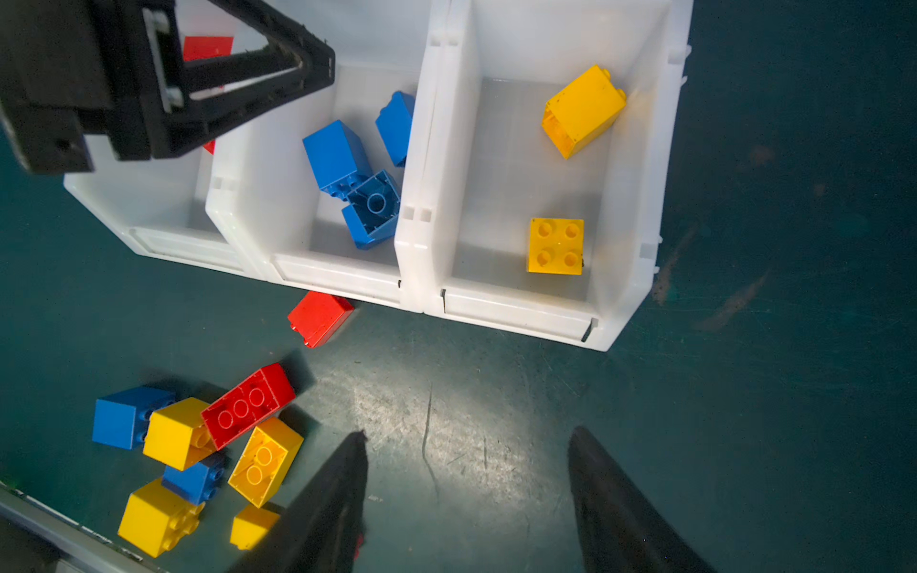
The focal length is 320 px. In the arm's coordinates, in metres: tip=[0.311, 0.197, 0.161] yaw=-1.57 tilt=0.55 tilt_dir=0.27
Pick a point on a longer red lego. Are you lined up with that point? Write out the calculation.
Longer red lego: at (262, 395)
Going straight down, the gripper lands at: (489, 353)
Gap right in the picture ~ -0.174 m
Gap up in the picture ~ -0.031 m
Picture right, in the arm's axes = (cos(yaw), sin(yaw)) = (cos(-1.57), sin(-1.57)) = (0.001, -1.000)
Picture up, in the arm's axes = (-sin(yaw), cos(yaw)) = (1.000, 0.001)
Move = gap right * picture right + gap up * picture up = -0.174 * (0.001, -1.000) + (-0.031) * (1.000, 0.001) = (-0.031, 0.174) m
Goal = tip + move = (0.311, 0.197) + (-0.031, 0.174) = (0.280, 0.371) m
Distance to move = sqrt((-0.031)**2 + 0.174**2) = 0.177 m
Lined up (within 0.02 m)? 0.177 >= 0.02, so no
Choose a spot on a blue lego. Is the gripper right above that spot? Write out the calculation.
Blue lego: at (125, 408)
Going straight down, the gripper lands at: (489, 353)
Gap right in the picture ~ -0.286 m
Gap up in the picture ~ -0.042 m
Picture right, in the arm's axes = (cos(yaw), sin(yaw)) = (cos(-1.57), sin(-1.57)) = (0.001, -1.000)
Picture up, in the arm's axes = (-sin(yaw), cos(yaw)) = (1.000, 0.001)
Move = gap right * picture right + gap up * picture up = -0.286 * (0.001, -1.000) + (-0.042) * (1.000, 0.001) = (-0.042, 0.286) m
Goal = tip + move = (0.311, 0.197) + (-0.042, 0.286) = (0.269, 0.483) m
Distance to move = sqrt((-0.042)**2 + 0.286**2) = 0.289 m
Lined up (within 0.02 m)? 0.289 >= 0.02, so no
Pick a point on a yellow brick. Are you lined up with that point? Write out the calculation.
Yellow brick: at (581, 112)
Going straight down, the gripper lands at: (489, 353)
Gap right in the picture ~ 0.063 m
Gap up in the picture ~ 0.150 m
Picture right, in the arm's axes = (cos(yaw), sin(yaw)) = (cos(-1.57), sin(-1.57)) = (0.001, -1.000)
Picture up, in the arm's axes = (-sin(yaw), cos(yaw)) = (1.000, 0.001)
Move = gap right * picture right + gap up * picture up = 0.063 * (0.001, -1.000) + 0.150 * (1.000, 0.001) = (0.150, -0.063) m
Goal = tip + move = (0.311, 0.197) + (0.150, -0.063) = (0.461, 0.134) m
Distance to move = sqrt(0.150**2 + (-0.063)**2) = 0.163 m
Lined up (within 0.02 m)? 0.163 >= 0.02, so no
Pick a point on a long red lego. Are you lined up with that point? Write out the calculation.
Long red lego: at (323, 311)
Going straight down, the gripper lands at: (489, 353)
Gap right in the picture ~ -0.127 m
Gap up in the picture ~ 0.030 m
Picture right, in the arm's axes = (cos(yaw), sin(yaw)) = (cos(-1.57), sin(-1.57)) = (0.001, -1.000)
Picture up, in the arm's axes = (-sin(yaw), cos(yaw)) = (1.000, 0.001)
Move = gap right * picture right + gap up * picture up = -0.127 * (0.001, -1.000) + 0.030 * (1.000, 0.001) = (0.030, 0.127) m
Goal = tip + move = (0.311, 0.197) + (0.030, 0.127) = (0.341, 0.324) m
Distance to move = sqrt(0.030**2 + 0.127**2) = 0.130 m
Lined up (within 0.02 m)? 0.130 >= 0.02, so no
